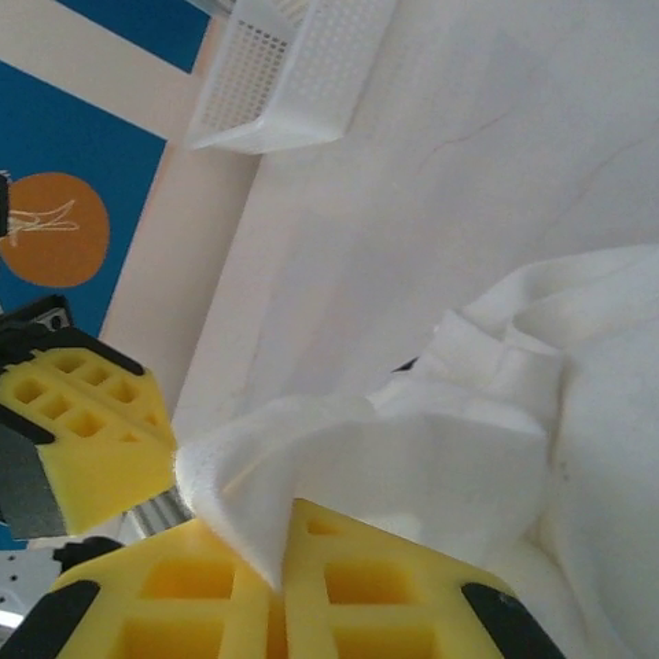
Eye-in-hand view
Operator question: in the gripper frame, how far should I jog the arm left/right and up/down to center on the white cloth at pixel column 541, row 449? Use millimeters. 86 to the right and 42 down
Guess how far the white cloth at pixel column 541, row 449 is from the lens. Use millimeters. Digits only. 176
